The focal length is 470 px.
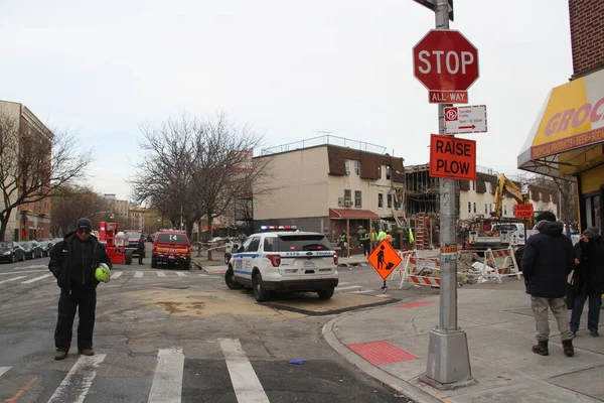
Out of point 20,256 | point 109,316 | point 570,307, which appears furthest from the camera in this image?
point 20,256

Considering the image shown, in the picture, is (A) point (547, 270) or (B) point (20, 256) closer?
(A) point (547, 270)

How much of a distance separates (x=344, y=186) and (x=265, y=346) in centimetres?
3224

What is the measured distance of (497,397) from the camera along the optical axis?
16.0ft

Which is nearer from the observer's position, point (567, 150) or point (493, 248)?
point (567, 150)

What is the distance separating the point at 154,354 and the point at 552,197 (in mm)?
77672

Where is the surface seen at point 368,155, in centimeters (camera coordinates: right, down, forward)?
(592, -405, 4175)

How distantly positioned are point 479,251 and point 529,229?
6.59 m

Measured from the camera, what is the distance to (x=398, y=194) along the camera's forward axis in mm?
44750

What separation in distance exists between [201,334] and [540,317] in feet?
17.2

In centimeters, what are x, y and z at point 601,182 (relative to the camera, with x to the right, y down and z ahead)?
(616, -38, 972)

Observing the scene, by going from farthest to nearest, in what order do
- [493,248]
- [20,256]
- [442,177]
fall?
[20,256] → [493,248] → [442,177]

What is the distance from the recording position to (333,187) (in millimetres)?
38281

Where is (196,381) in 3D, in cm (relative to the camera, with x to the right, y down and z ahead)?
(-122, 208, 548)

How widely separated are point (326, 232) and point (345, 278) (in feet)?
60.6

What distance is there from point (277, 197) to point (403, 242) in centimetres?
1176

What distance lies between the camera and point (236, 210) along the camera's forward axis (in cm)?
4631

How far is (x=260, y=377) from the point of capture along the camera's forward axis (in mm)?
5734

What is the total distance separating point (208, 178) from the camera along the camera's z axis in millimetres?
30250

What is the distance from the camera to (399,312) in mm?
10141

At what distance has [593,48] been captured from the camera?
381 inches

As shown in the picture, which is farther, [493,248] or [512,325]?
[493,248]

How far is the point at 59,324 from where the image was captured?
6.36 m
